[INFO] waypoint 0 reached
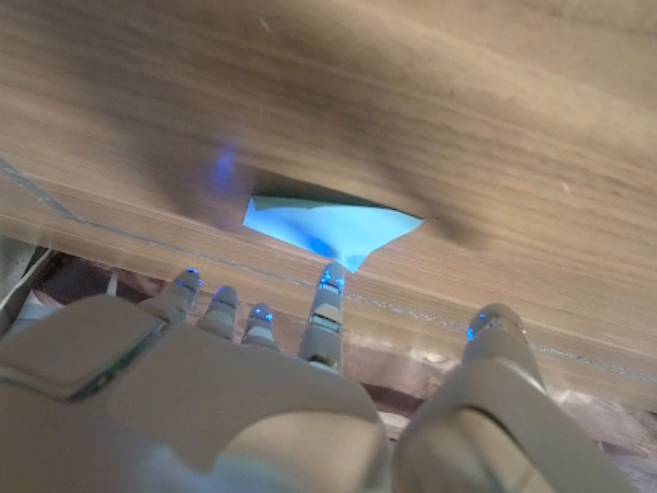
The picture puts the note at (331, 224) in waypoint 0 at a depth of 16.5 cm.
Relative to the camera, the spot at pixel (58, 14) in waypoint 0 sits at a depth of 8.6 cm.
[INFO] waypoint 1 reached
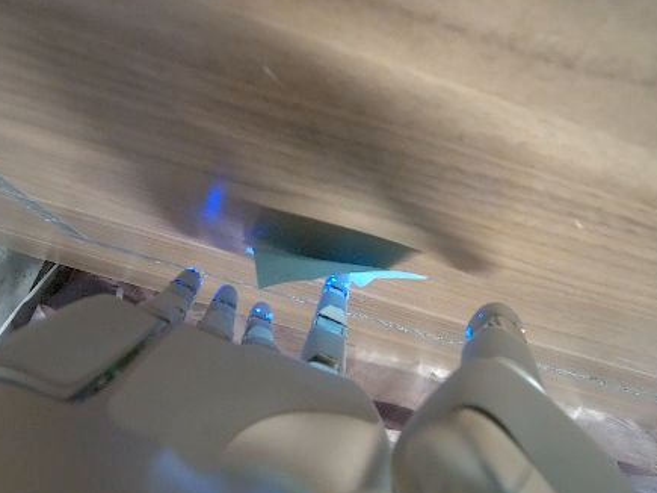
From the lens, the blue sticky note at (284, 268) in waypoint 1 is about 15.8 cm away.
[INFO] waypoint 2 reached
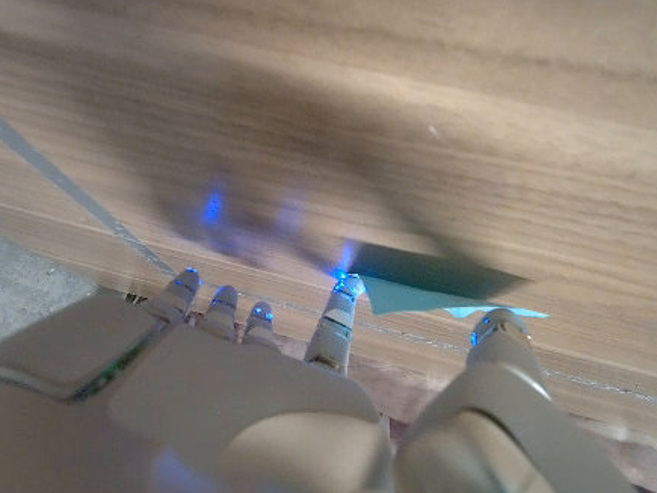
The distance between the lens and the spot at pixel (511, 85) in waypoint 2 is 7.2 cm.
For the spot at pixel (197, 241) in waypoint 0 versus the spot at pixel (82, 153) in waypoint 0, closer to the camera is the spot at pixel (82, 153) in waypoint 0.
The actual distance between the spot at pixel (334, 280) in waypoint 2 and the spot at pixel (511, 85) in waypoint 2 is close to 15.5 cm.
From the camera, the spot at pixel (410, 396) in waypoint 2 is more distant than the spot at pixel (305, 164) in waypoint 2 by 42.4 cm.
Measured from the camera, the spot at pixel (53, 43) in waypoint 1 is 8.2 cm away.
